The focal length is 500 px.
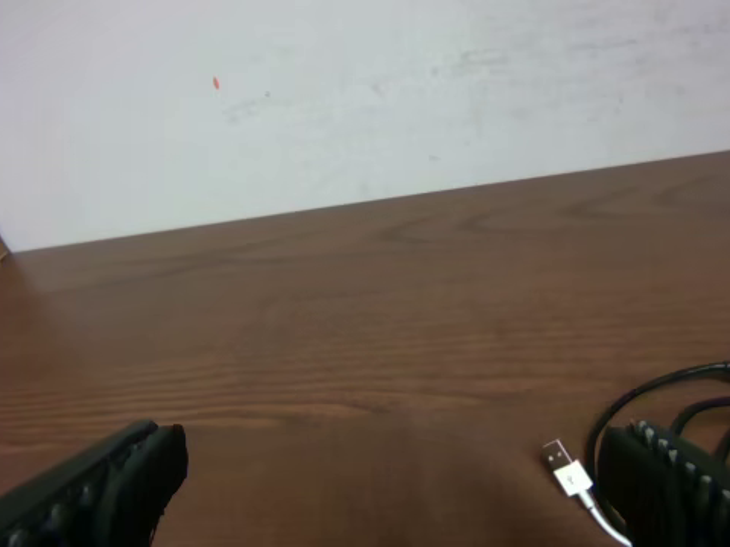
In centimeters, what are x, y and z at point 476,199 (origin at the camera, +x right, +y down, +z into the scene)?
(13.1, -8.6, 57.2)

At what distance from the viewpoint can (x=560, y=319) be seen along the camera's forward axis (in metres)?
0.36

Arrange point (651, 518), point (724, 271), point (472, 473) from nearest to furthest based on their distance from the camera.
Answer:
point (651, 518) → point (472, 473) → point (724, 271)

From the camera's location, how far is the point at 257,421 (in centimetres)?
33.8

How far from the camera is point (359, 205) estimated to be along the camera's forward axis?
61.7 centimetres

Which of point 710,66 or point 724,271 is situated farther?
point 710,66

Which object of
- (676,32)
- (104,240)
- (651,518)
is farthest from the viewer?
(104,240)

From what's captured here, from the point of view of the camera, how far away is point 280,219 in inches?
24.59

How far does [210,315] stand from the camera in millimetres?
465

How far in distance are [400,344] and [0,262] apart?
58.9 centimetres

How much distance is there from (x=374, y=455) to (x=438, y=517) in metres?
0.06

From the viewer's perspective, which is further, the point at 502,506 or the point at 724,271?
the point at 724,271

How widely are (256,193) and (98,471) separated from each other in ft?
1.90

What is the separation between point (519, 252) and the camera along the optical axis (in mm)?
455

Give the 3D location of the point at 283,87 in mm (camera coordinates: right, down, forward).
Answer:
(-90, -209, 559)

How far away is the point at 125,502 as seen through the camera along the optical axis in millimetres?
78

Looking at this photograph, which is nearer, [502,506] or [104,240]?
[502,506]

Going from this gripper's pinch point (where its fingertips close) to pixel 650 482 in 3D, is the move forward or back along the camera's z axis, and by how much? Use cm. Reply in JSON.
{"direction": "back", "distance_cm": 1.9}

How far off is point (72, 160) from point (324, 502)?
0.55m

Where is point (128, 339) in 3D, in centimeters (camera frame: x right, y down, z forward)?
(-21.2, 6.0, 45.7)

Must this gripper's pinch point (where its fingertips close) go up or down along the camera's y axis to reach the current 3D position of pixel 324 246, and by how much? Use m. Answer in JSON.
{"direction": "up", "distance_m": 0.063}

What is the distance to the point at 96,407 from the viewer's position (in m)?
0.38

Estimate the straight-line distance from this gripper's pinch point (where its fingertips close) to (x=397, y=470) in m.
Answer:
0.21

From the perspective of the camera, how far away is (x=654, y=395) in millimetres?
290

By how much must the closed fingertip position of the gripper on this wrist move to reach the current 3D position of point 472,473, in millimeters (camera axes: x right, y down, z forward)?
(55, 78, 177)

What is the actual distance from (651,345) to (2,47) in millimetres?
703

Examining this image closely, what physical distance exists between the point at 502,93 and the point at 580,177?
0.449ft
